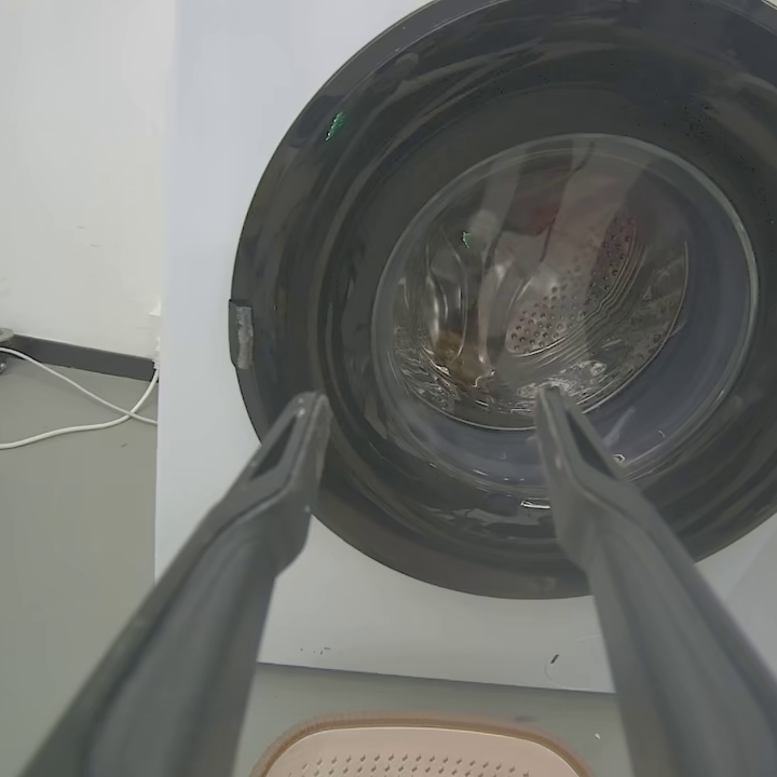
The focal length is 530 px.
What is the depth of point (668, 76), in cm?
32.1
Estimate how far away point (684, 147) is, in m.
0.35
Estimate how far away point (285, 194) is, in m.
0.33
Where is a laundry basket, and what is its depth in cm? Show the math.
Pixel: (414, 738)
Edge pixels: (270, 746), (562, 746)
Apparent span = 562 - 270 = 292 px
Physical span ≈ 25.3 cm
Depth = focal length · physical span / apparent span = 530 · 25.3 / 292 = 45.9 cm
